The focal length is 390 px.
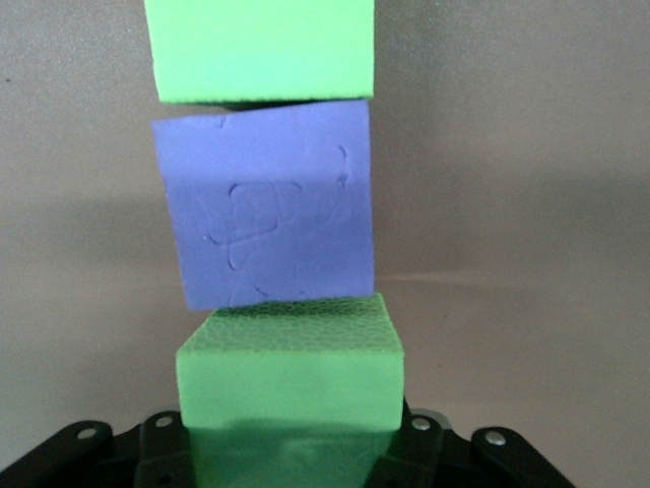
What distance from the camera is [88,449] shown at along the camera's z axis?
0.099m

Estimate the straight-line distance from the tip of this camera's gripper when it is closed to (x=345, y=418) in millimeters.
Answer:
66

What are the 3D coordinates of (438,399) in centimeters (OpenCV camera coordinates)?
(5.7, 7.8, 20.4)

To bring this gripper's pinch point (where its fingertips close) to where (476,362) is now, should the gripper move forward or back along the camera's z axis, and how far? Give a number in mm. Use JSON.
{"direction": "forward", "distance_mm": 32}

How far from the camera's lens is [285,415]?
0.336 ft

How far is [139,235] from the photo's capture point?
7.15 inches

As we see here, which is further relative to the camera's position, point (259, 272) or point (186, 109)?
point (186, 109)

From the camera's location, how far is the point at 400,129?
0.164 m

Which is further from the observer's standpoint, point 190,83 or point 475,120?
point 475,120

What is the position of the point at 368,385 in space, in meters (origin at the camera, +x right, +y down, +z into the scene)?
(0.010, 0.035, 0.100)

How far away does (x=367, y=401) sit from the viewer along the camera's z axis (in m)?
0.101

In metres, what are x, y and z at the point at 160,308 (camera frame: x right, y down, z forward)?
(-0.082, 0.030, 0.193)

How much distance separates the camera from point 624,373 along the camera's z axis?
19.6 centimetres

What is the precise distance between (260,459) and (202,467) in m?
0.017

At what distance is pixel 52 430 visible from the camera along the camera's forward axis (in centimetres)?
21.9

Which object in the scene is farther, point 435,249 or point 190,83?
point 435,249

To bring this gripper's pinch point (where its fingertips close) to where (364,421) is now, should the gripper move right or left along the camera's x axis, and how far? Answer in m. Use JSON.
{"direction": "right", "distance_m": 0.020}

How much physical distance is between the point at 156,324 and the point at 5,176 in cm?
9.4

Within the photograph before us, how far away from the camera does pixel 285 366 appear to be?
0.326 ft

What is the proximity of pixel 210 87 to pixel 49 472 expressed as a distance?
0.103 meters

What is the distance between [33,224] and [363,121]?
16.7cm

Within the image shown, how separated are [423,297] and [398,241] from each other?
3.0cm

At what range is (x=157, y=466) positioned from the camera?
8.7 centimetres

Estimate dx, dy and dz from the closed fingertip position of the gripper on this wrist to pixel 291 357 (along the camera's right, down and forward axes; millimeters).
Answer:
(1, -35, -65)

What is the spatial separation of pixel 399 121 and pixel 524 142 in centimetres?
5.3
